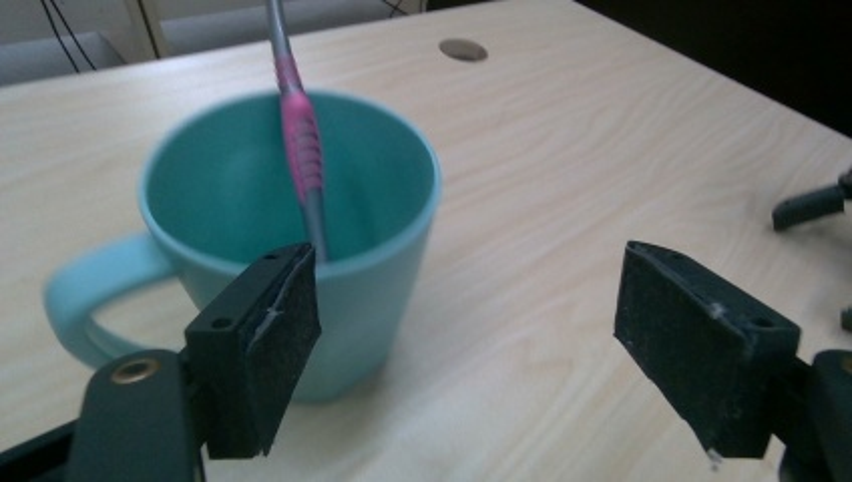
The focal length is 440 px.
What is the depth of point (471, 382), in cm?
20.1
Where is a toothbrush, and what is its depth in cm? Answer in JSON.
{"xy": [300, 131], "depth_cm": 14.5}
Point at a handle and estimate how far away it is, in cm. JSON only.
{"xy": [129, 266], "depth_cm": 12.2}
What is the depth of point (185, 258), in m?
0.114
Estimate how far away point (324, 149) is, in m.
0.174
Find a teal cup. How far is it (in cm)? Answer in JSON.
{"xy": [218, 193], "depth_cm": 15.8}
